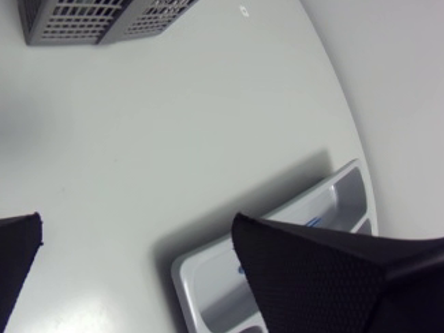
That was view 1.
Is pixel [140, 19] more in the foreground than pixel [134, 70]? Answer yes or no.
yes
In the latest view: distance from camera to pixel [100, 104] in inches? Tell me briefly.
Close to 9.6 inches.
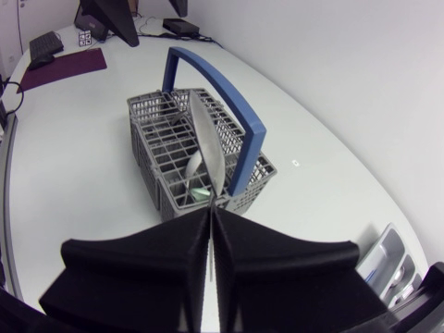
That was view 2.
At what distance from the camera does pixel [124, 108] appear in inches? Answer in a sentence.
Pixel [124, 108] sits about 18.6 inches away.
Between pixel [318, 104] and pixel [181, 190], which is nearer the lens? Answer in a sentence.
The closer one is pixel [181, 190].
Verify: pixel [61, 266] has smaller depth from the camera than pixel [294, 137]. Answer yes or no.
yes
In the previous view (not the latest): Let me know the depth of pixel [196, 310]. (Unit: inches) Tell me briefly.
Depth: 9.3 inches.
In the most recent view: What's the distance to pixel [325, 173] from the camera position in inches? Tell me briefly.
Depth: 19.5 inches.
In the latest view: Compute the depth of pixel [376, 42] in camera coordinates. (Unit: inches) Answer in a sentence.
I'd estimate 15.7 inches.
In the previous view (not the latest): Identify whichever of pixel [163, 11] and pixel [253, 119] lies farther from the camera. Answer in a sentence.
I'd go with pixel [253, 119].
